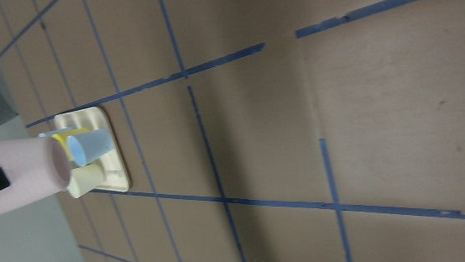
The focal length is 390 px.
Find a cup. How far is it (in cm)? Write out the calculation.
Position in the image: (87, 146)
Edge pixels: (86, 132), (95, 159)
Size in pixels = sqrt((95 - 86)**2 + (159 - 132)**2) = 28 px
Physical size ~ 6.6 cm
Distance from the camera = focal length * physical size / size in pixels = 390 * 6.6 / 28 = 91.9 cm
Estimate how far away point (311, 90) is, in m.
0.499
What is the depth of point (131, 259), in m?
1.182
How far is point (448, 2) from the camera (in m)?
0.358
